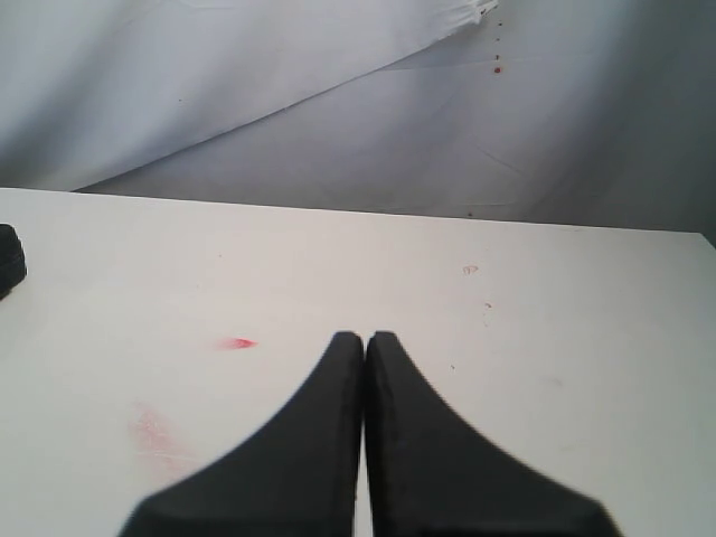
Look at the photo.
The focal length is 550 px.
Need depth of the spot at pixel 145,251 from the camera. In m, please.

The camera is 0.602 m from the spot at pixel 145,251.

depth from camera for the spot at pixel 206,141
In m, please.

The spot at pixel 206,141 sits about 1.008 m away.

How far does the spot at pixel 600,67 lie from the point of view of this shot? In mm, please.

Looks like 859 mm.

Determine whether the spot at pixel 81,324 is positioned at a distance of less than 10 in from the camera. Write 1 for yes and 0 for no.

0

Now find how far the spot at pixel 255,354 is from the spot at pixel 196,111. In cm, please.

Looks like 65.5 cm.

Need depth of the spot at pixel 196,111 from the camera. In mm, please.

Looks like 979 mm.

